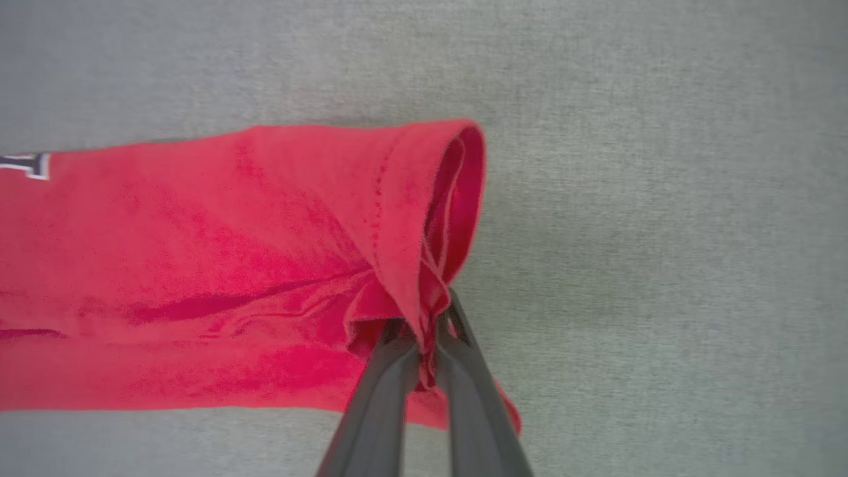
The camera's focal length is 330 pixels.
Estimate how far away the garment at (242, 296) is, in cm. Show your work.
True size ≈ 13.9 cm
Opposite edges: (242, 131), (242, 405)
Size in pixels = 405 - 131 = 274 px
Depth = focal length × true size / size in pixels = 330 × 13.9 / 274 = 16.7 cm
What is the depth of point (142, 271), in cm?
16.2
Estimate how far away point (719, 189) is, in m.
0.149
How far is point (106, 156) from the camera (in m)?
0.164
